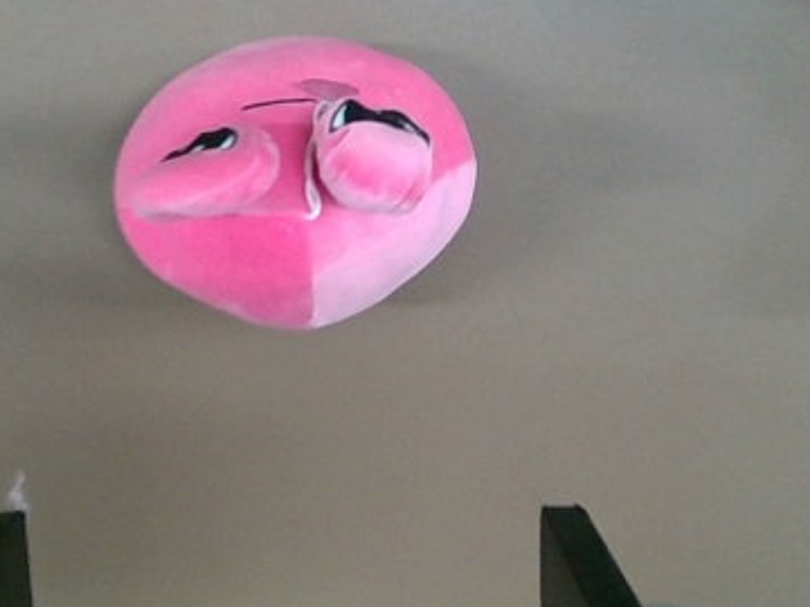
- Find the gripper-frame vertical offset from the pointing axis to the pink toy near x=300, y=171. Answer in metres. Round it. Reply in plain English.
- Go 0.05 metres up.
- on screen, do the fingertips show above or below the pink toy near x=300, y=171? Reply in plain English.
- The fingertips appear below the pink toy near x=300, y=171 in the image.
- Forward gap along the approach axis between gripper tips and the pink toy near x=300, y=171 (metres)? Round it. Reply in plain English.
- 0.22 metres forward.
